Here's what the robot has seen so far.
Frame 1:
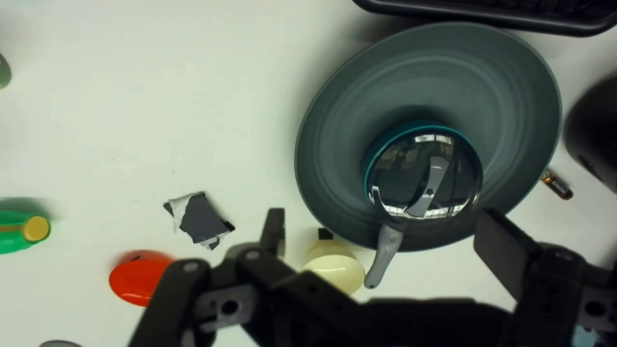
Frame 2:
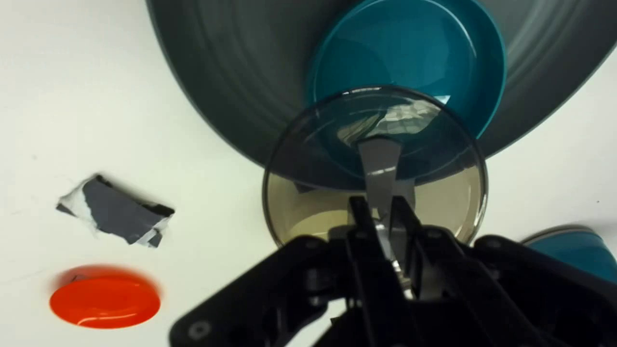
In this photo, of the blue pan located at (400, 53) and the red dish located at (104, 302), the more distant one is the red dish.
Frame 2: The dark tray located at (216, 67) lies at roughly 195 millimeters from the camera.
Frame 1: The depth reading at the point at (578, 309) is 85 millimeters.
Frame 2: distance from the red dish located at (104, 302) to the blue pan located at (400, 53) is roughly 344 millimeters
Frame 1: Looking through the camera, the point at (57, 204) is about 397 millimeters away.
